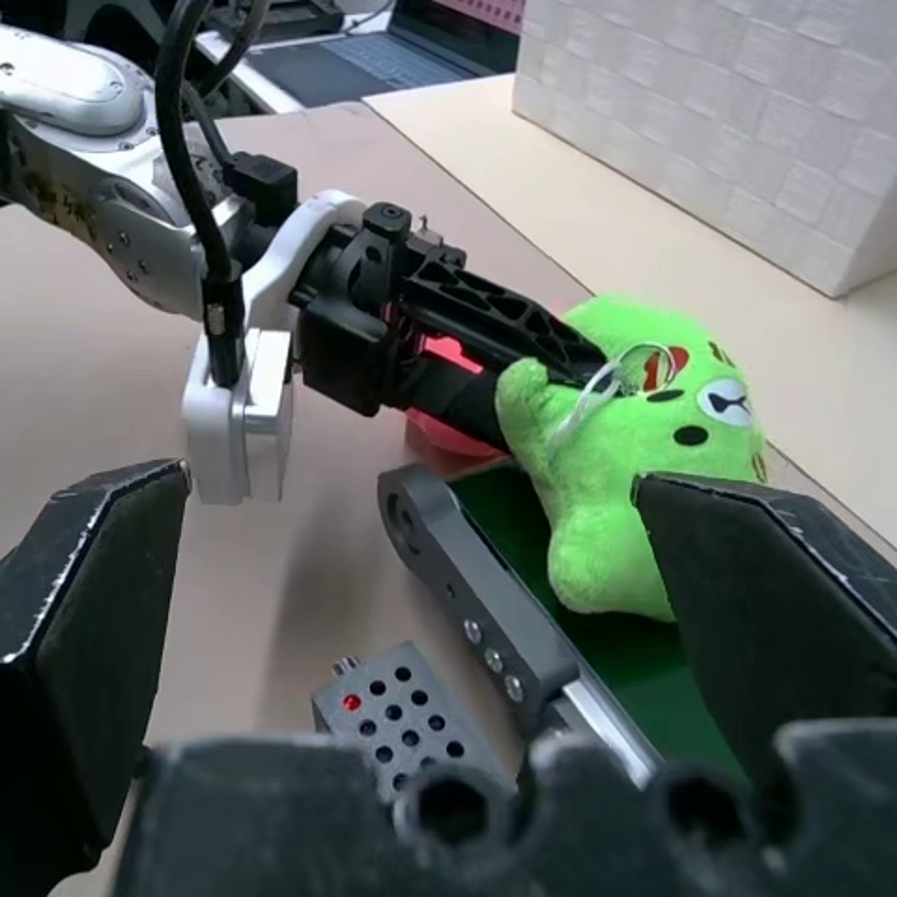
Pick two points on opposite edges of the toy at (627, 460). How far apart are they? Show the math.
Physical span ≈ 7.1 cm
Edges: (537, 489), (756, 419)
Span in pixels = sqrt((756 - 537)^2 + (489 - 419)^2) = 230 px
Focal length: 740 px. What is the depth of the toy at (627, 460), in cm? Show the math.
Depth = focal length * physical span / span in pixels = 740 * 7.1 / 230 = 22.8 cm
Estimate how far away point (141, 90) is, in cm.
25.0
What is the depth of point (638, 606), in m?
0.221
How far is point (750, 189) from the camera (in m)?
0.472
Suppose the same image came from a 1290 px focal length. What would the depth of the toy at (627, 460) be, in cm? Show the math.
Depth = focal length * physical span / span in pixels = 1290 * 7.1 / 230 = 39.8 cm
